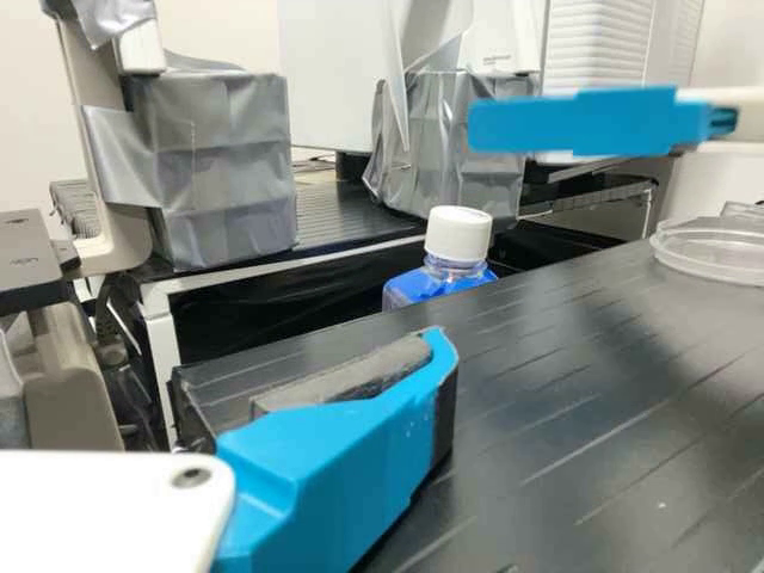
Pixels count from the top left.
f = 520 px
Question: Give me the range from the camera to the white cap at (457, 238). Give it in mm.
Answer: The camera is 312mm from the white cap at (457, 238).

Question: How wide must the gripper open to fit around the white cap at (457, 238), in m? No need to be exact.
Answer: 0.04m, roughly.

